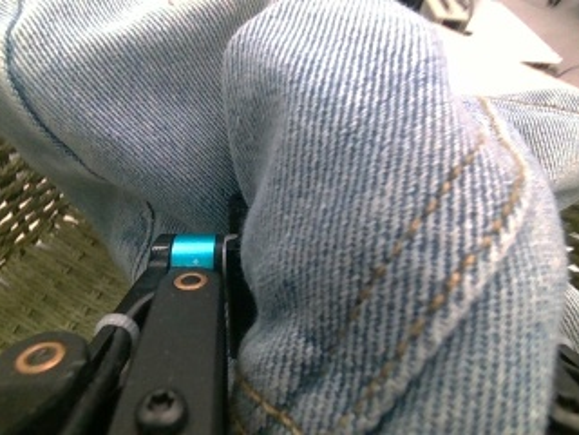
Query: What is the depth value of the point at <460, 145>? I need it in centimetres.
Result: Maybe 6.4 cm.
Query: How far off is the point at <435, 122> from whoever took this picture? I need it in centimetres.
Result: Close to 6.5 cm.
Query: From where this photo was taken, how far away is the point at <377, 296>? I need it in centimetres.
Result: The camera is 6.2 cm from the point at <377, 296>.
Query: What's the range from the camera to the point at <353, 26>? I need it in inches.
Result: Close to 2.8 in.
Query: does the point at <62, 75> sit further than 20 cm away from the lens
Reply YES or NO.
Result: NO.
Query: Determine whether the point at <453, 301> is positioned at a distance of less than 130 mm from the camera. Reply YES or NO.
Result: YES.
